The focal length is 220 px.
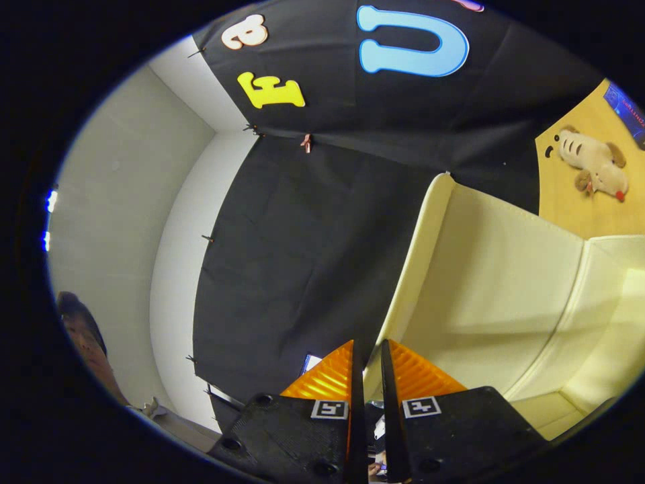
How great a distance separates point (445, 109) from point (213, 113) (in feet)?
6.353

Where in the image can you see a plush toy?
[593, 168]

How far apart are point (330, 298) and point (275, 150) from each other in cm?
108.5

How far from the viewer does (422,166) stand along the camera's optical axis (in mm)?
857

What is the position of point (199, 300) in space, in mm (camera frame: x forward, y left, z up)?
(1335, 891, -447)

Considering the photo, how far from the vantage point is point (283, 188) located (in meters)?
1.196

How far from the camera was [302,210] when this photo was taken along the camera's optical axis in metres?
1.105

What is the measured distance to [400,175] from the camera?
0.913 m

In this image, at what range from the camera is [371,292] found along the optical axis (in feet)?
2.874

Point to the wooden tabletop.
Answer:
(607, 208)

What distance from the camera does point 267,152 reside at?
1.339m

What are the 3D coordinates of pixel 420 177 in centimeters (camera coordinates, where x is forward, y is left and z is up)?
(86.3, -41.9, 33.6)

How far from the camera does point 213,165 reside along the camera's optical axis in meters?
1.723

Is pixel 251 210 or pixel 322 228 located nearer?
pixel 322 228

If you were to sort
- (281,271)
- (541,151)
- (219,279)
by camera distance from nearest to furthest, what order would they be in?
(541,151), (281,271), (219,279)

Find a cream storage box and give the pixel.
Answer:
[506, 296]

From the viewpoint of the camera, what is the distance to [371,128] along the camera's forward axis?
84.8 cm

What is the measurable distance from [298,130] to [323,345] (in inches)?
52.10

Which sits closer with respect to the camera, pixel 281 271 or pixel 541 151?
pixel 541 151

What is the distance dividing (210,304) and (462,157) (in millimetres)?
1664
